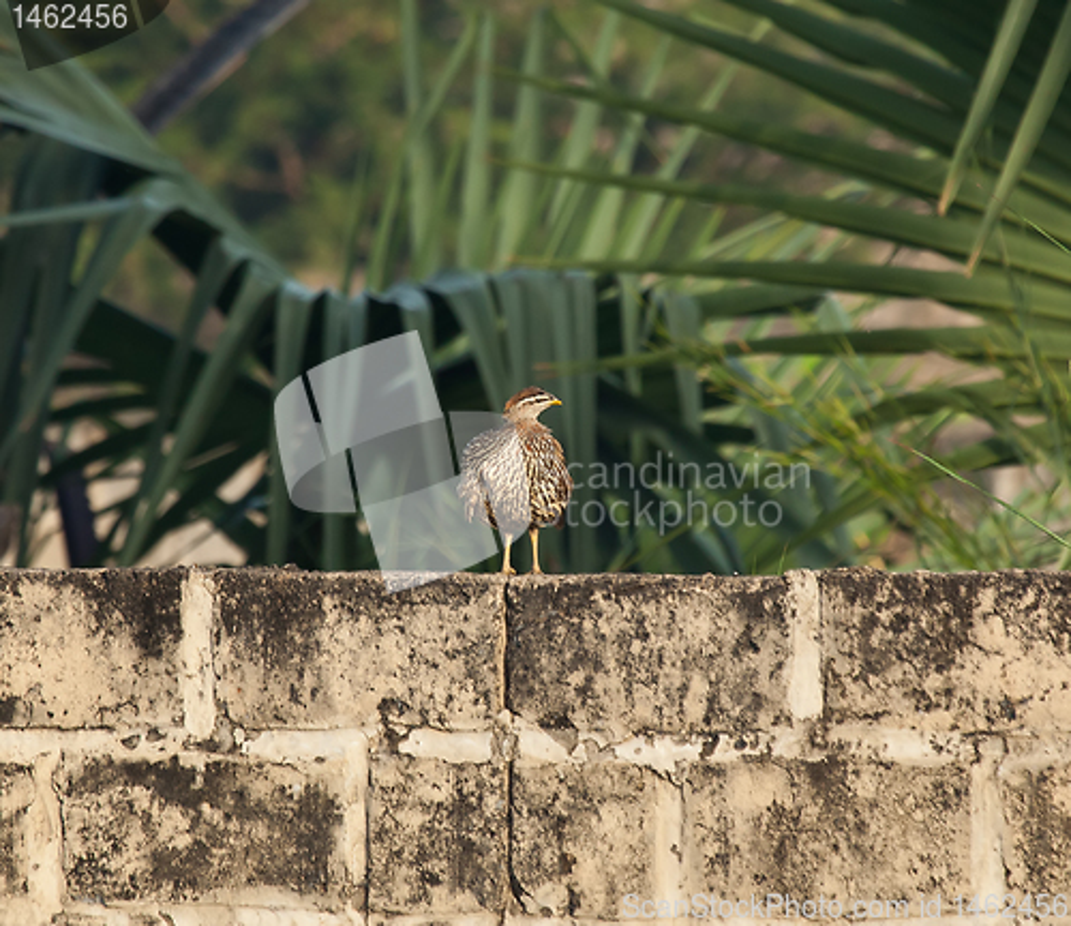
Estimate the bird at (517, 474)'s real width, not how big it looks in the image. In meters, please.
Roughly 0.158 meters.
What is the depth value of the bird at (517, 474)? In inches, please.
It's 93.6 inches away.
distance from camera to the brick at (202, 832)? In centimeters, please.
Roughly 241.3 centimeters.
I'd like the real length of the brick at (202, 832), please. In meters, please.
Roughly 0.405 meters.
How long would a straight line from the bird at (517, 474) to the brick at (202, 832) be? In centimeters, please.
Approximately 69.4 centimeters.
